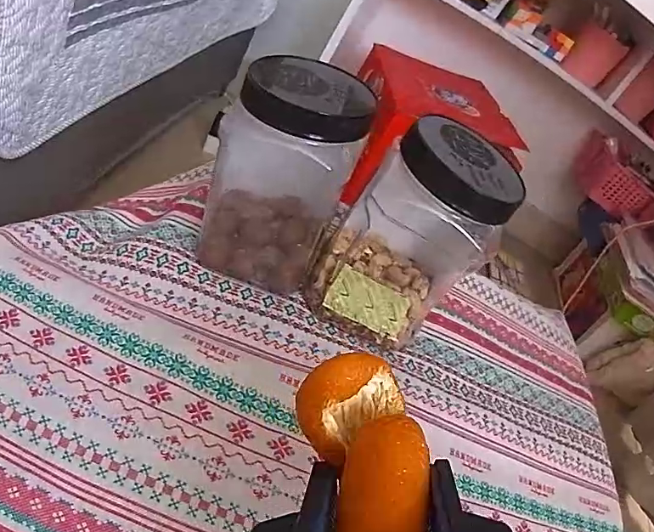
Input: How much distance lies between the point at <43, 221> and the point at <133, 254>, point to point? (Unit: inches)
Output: Close to 3.4 inches.
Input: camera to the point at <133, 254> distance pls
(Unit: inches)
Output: 15.3 inches or so.
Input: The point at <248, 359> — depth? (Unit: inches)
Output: About 13.8 inches from the camera.
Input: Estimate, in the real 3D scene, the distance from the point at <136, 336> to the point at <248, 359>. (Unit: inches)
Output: Roughly 3.1 inches in a straight line.
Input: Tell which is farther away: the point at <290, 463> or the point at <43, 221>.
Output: the point at <43, 221>
